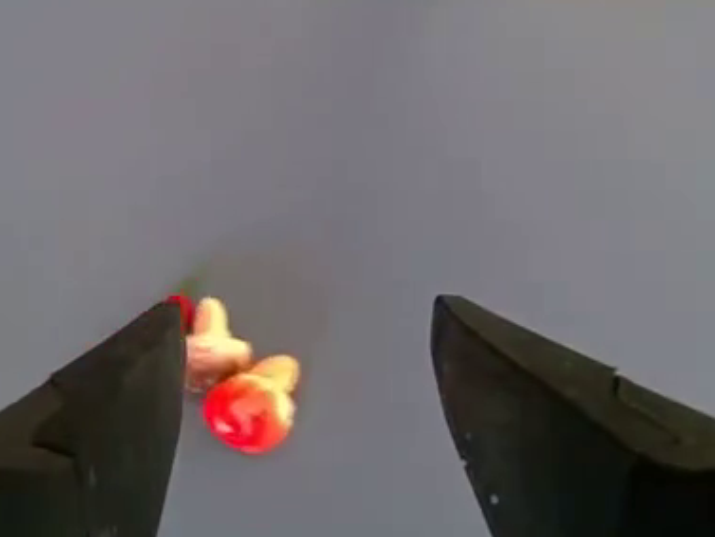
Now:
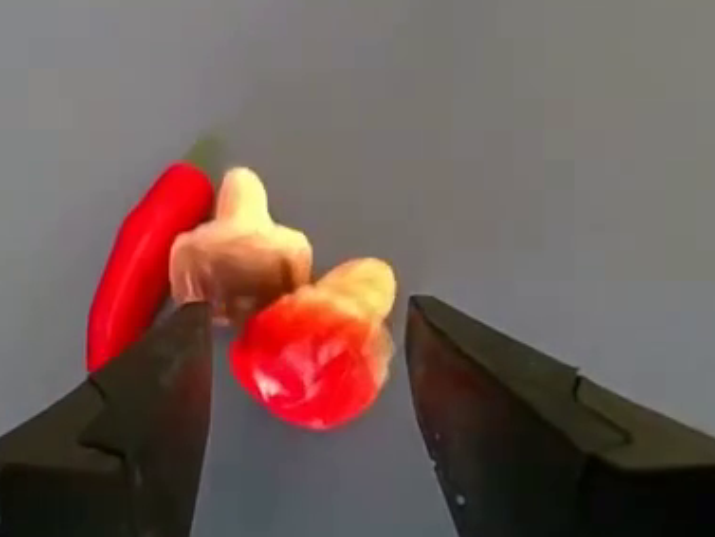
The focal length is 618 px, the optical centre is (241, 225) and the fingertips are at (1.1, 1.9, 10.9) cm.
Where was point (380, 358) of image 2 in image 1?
[286, 413]
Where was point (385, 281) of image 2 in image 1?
[291, 369]
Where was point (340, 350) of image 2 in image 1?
[263, 407]
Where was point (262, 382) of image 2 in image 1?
[218, 424]
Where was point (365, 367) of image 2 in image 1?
[277, 417]
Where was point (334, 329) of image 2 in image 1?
[259, 395]
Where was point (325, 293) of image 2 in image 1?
[254, 375]
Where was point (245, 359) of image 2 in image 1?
[207, 410]
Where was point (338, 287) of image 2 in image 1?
[262, 372]
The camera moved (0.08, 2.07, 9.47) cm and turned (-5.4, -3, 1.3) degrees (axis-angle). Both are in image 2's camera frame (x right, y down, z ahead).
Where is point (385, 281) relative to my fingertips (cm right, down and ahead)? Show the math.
Match in image 1: (291, 369)
Lens distortion: small
With the camera's turn undone = (291, 369) rotated by (5.4, 3, -1.3) degrees = (325, 308)
Disparity in x = 325 − 385 = -60 px
Pixels from centre = 325 − 241 = 84 px
Depth = (focal length × move right − pixels from centre × move ahead) ÷ disparity = (618 × 0.08 − 84 × 9.47) ÷ (-60) = (49.44 − 795.48) ÷ (-60) = -746.04 ÷ (-60) = 12.4 cm
Right of the camera = (x − centre x) × depth ÷ focal length = (385 − 241) × 12.4 ÷ 618 = 2.9 cm
Down from the camera = (y − centre y) × depth ÷ focal length = (281 − 225) × 12.4 ÷ 618 = 1.1 cm
From the fingertips = (right, down, depth) − fingertips = (2.9, 1.1, 12.4) − (1.1, 1.9, 10.9) = (1.8, -0.8, 1.5) cm
Between the fingers? no
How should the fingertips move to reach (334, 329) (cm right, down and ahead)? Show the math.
Match in image 1: (259, 395)
Lens distortion: small
With the camera's turn undone = (259, 395) rotated by (5.4, 3, -1.3) degrees = (294, 333)
Disparity in x = 294 − 334 = -40 px
Pixels from centre = 294 − 241 = 53 px
Depth = (focal length × move right − pixels from centre × move ahead) ÷ disparity = (618 × 0.08 − 53 × 9.47) ÷ (-40) = (49.44 − 501.91) ÷ (-40) = -452.47 ÷ (-40) = 11.3 cm
Right of the camera = (x − centre x) × depth ÷ focal length = (334 − 241) × 11.3 ÷ 618 = 1.7 cm
Down from the camera = (y − centre y) × depth ÷ focal length = (329 − 225) × 11.3 ÷ 618 = 1.9 cm
From the fingertips = (right, down, depth) − fingertips = (1.7, 1.9, 11.3) − (1.1, 1.9, 10.9) = (0.6, 0.0, 0.4) cm
Between the fingers? yes
